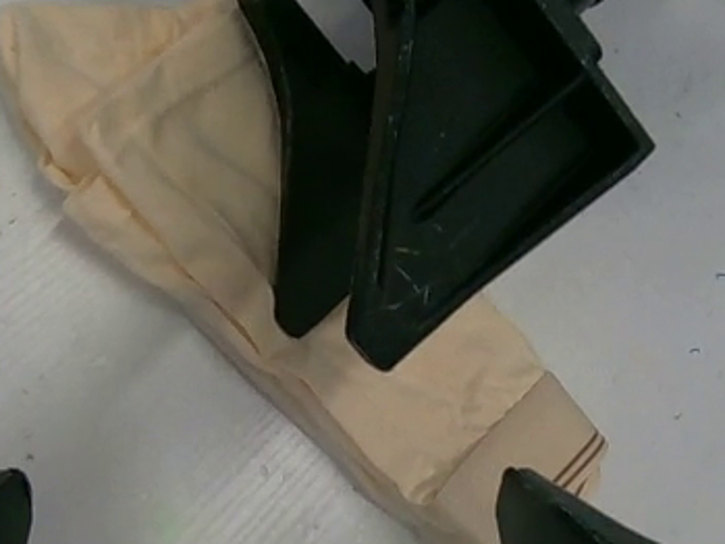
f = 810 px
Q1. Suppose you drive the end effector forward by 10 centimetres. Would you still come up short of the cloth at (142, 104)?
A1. Yep.

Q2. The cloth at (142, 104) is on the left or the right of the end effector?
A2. Left.

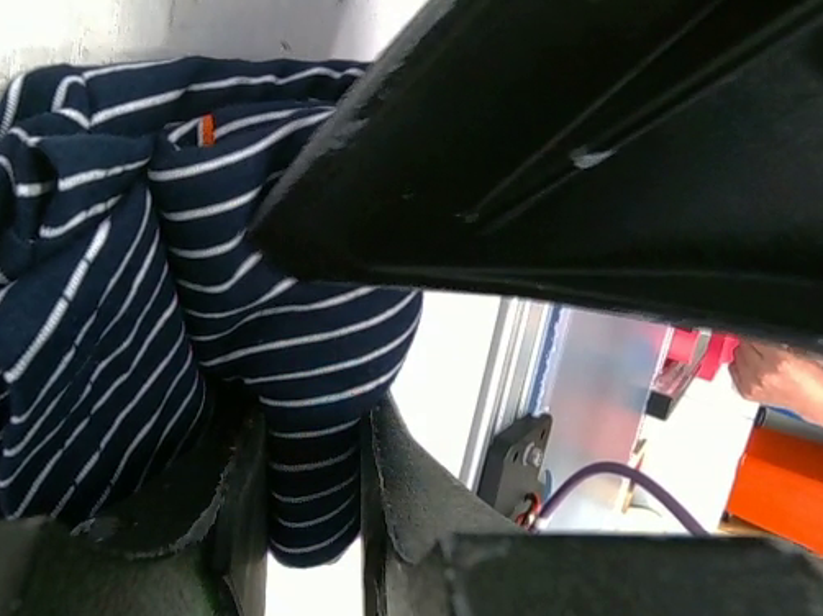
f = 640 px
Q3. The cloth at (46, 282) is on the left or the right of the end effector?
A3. Left.

